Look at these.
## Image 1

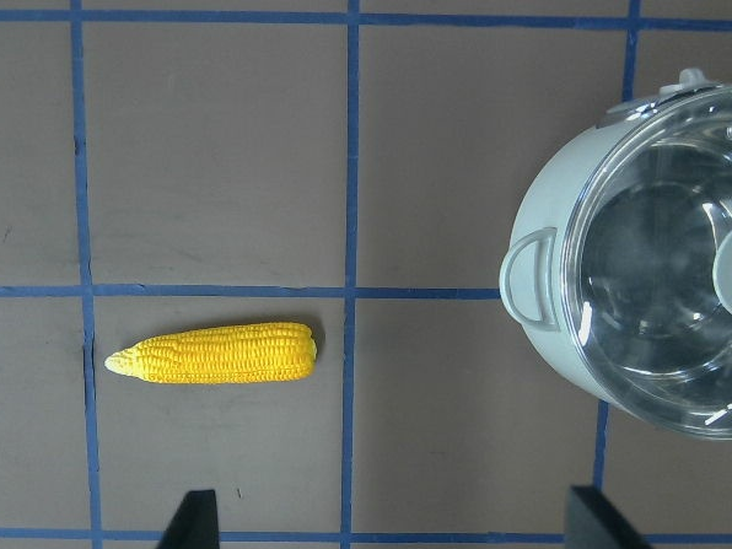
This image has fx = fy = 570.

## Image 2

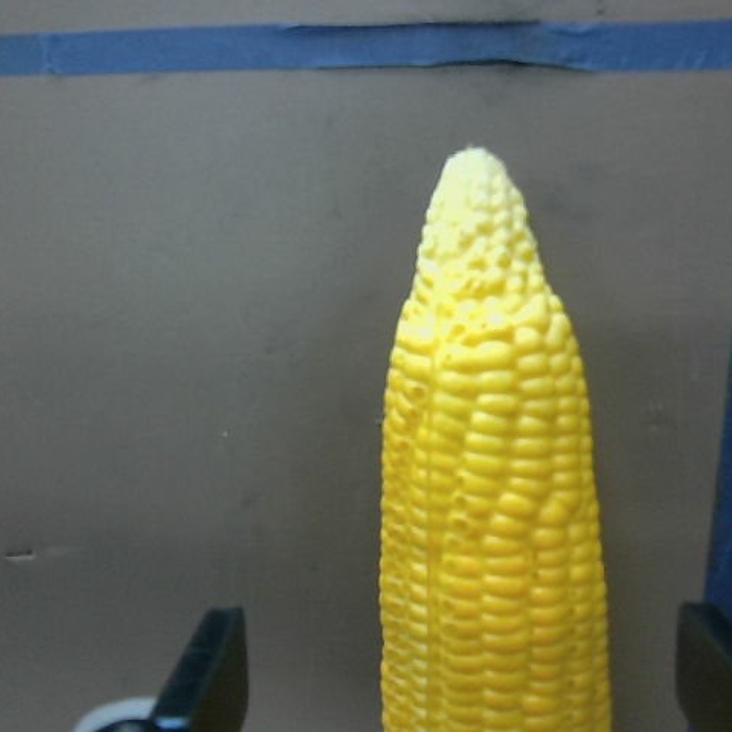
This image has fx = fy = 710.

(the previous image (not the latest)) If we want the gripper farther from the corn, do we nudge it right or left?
right

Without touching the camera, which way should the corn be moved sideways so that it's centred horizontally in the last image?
left

